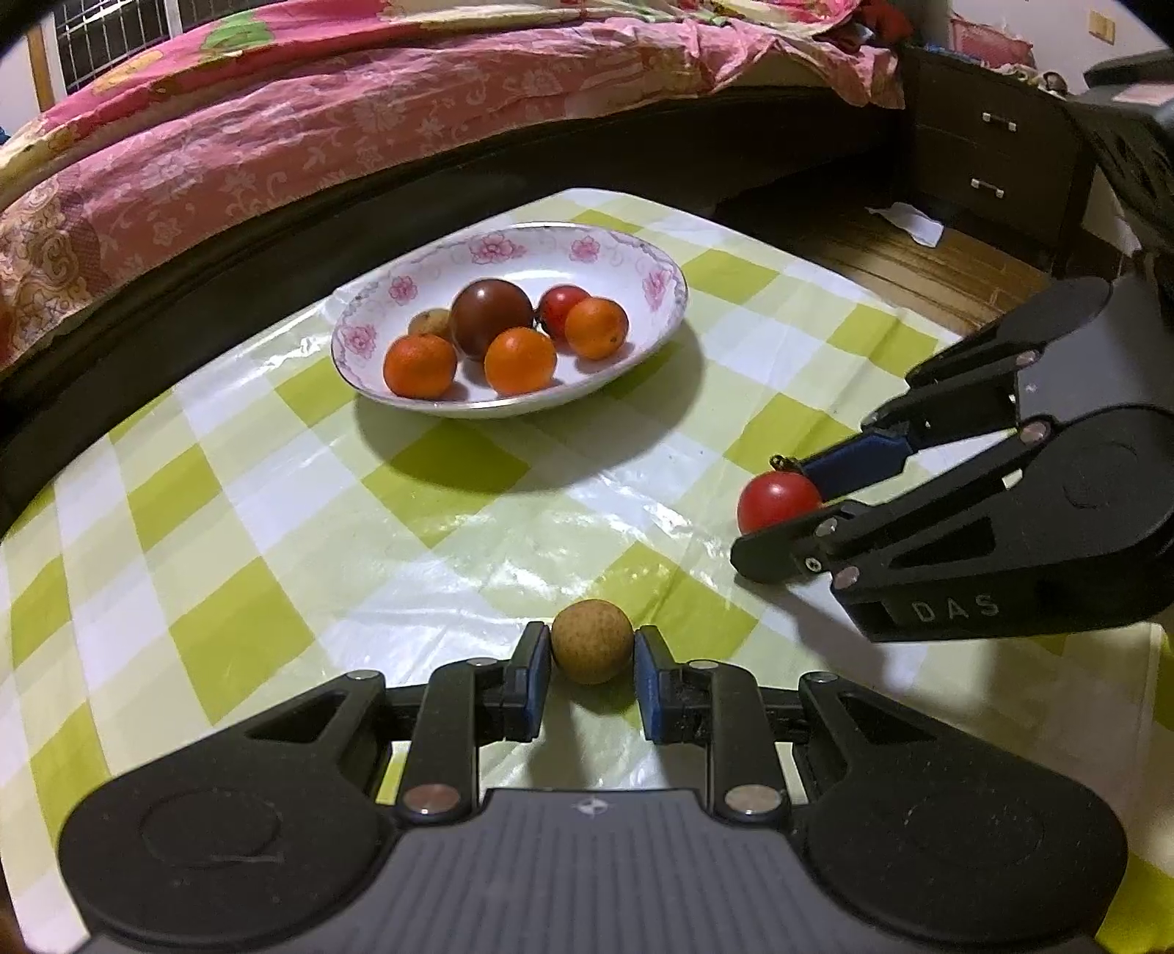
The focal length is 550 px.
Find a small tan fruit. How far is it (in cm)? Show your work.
Pixel: (593, 637)
Edge pixels: (582, 600), (602, 681)
Size in the image = √((602 − 582)² + (681 − 600)²) = 83 px
True size ≈ 2.4 cm
Depth = focal length × true size ÷ size in the image = 550 × 2.4 ÷ 83 = 15.9 cm
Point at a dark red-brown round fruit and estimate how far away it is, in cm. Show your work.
Pixel: (491, 306)
Edge pixels: (453, 337), (523, 290)
Size in the image = √((523 − 453)² + (337 − 290)²) = 84 px
True size ≈ 3.9 cm
Depth = focal length × true size ÷ size in the image = 550 × 3.9 ÷ 84 = 25.5 cm
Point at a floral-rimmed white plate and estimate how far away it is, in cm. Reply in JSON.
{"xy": [536, 256], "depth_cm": 31.2}
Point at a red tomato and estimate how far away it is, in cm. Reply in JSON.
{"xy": [772, 498], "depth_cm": 17.1}
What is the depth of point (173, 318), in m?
0.266
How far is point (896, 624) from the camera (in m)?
0.108
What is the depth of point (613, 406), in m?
0.246
